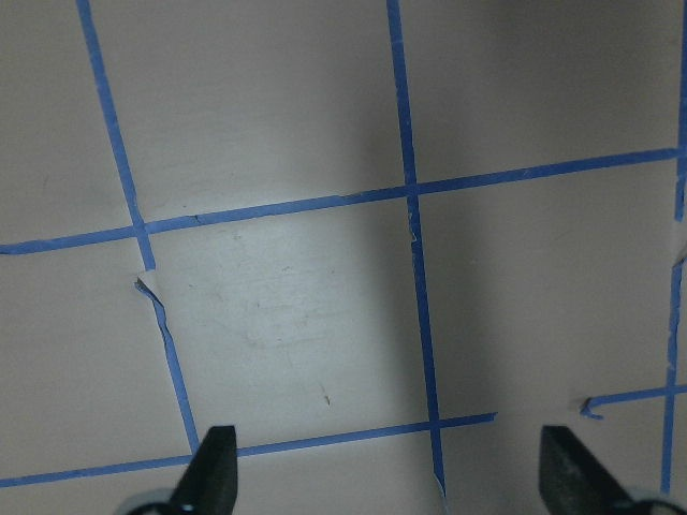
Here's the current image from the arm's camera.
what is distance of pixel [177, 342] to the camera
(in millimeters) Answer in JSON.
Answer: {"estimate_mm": 468}
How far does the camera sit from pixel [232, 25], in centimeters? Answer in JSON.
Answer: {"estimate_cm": 39.5}
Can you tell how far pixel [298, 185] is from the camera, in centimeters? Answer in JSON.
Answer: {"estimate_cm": 43.2}
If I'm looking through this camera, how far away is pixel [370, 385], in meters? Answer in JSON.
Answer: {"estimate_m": 0.488}
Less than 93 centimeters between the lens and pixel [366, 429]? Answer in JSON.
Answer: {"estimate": true}
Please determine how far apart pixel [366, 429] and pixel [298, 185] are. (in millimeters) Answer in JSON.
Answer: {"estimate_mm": 254}
